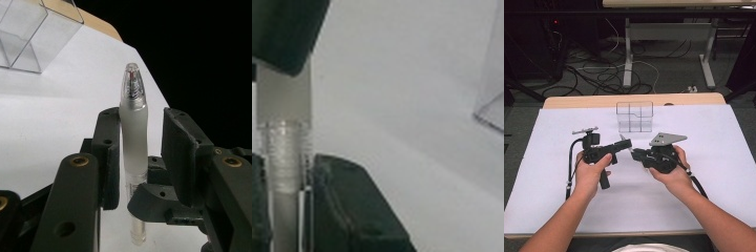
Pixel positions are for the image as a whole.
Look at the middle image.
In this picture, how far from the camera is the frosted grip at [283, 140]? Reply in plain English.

In this image, the depth of the frosted grip at [283, 140] is roughly 8.7 centimeters.

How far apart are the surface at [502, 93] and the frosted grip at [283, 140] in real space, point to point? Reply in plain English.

In the real scene, the surface at [502, 93] and the frosted grip at [283, 140] are separated by 20.9 centimeters, point to point.

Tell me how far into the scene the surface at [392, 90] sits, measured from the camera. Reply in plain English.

From where the picture was taken, the surface at [392, 90] is about 31.9 centimeters away.

